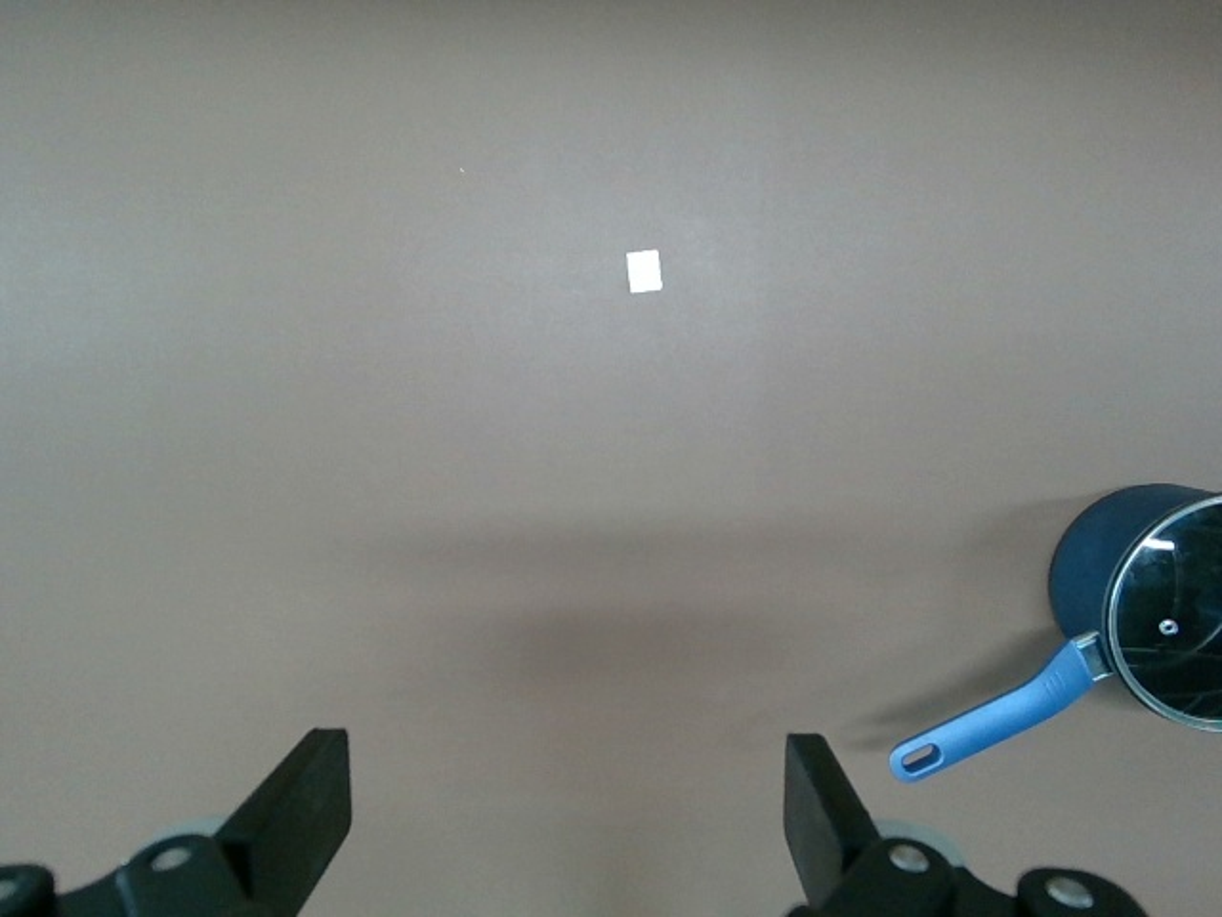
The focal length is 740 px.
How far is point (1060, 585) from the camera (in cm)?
57.5
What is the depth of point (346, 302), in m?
0.584
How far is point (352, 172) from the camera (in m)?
0.572
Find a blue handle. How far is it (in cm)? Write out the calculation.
Pixel: (1066, 677)
Edge pixels: (897, 777), (1096, 656)
Size in pixels = sqrt((1096 - 897)^2 + (777 - 656)^2) = 233 px
Physical size: about 17.0 cm
Depth = focal length * physical size / size in pixels = 740 * 17.0 / 233 = 54.0 cm
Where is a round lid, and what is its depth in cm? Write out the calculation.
Pixel: (1165, 616)
Edge pixels: (1164, 520), (1164, 713)
Size in pixels = 713 - 520 = 193 px
Physical size: about 13.5 cm
Depth = focal length * physical size / size in pixels = 740 * 13.5 / 193 = 51.8 cm
